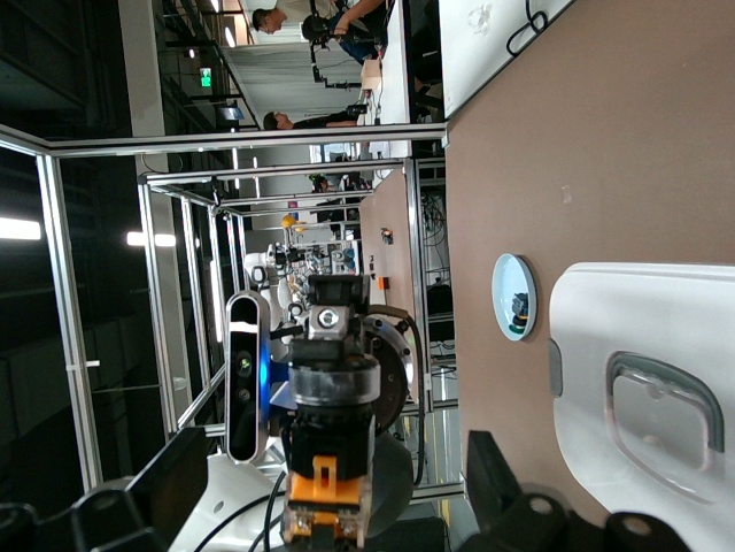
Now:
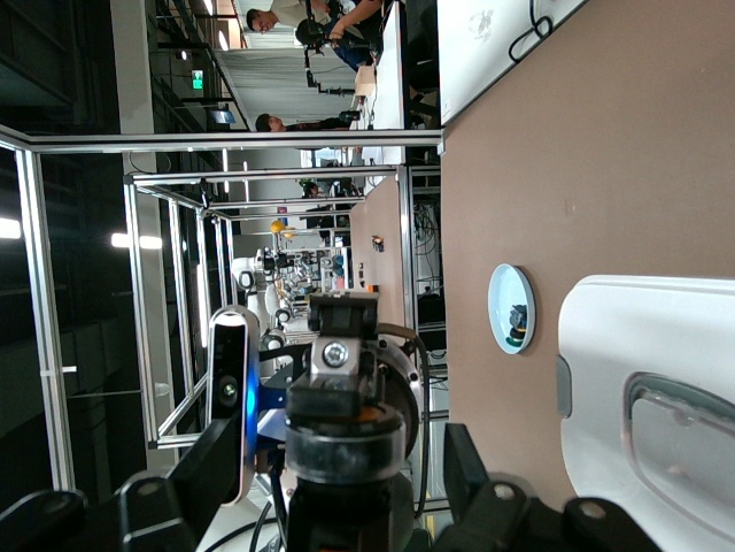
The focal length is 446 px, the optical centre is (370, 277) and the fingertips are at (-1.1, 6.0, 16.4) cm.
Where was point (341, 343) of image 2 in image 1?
[332, 309]
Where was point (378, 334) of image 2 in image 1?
[372, 312]
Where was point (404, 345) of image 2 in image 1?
[398, 324]
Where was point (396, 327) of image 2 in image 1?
[390, 308]
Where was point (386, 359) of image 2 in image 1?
[381, 335]
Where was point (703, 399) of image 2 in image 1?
[672, 374]
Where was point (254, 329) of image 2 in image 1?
[265, 312]
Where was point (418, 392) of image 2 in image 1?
[410, 366]
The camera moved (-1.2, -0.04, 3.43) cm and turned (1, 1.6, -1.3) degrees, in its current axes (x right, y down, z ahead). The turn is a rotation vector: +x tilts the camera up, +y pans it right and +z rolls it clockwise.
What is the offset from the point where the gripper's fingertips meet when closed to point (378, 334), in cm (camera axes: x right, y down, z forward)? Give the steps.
In image 1: (372, 312)
Lens distortion: small
Without the rotation = (372, 312) rotated by (-1, -1.6, 1.3) degrees = (359, 320)
Parallax in x = 359 - 378 = -19 px
Pixels from centre = 359 - 370 = -11 px
Depth = (focal length × move right - pixels from centre × move ahead) / parallax = (446 × (-1.2) - (-11) × 3.43) / (-19) = (-535.2 - (-37.73)) / (-19) = -497.47 / (-19) = 26.2 cm
Right of the camera = (x - centre x) × depth / focal length = (378 - 370) × 26.2 / 446 = 0.5 cm
Down from the camera = (y - centre y) × depth / focal length = (334 - 277) × 26.2 / 446 = 3.3 cm
From the fingertips = (right, down, depth) - fingertips = (0.5, 3.3, 26.2) - (-1.1, 6.0, 16.4) = (1.6, -2.7, 9.8) cm
Between the fingers? no
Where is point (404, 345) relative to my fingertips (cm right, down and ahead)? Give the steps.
In image 1: (398, 324)
Lens distortion: small
Without the rotation = (398, 324) rotated by (-1, -1.6, 1.3) degrees = (384, 332)
Parallax in x = 384 - 404 = -20 px
Pixels from centre = 384 - 370 = 14 px
Depth = (focal length × move right - pixels from centre × move ahead) / parallax = (446 × (-1.2) - 14 × 3.43) / (-20) = (-535.2 - 48.02) / (-20) = -583.22 / (-20) = 29.2 cm
Right of the camera = (x - centre x) × depth / focal length = (404 - 370) × 29.2 / 446 = 2.2 cm
Down from the camera = (y - centre y) × depth / focal length = (345 - 277) × 29.2 / 446 = 4.5 cm
From the fingertips = (right, down, depth) - fingertips = (2.2, 4.5, 29.2) - (-1.1, 6.0, 16.4) = (3.3, -1.5, 12.8) cm
Between the fingers? no
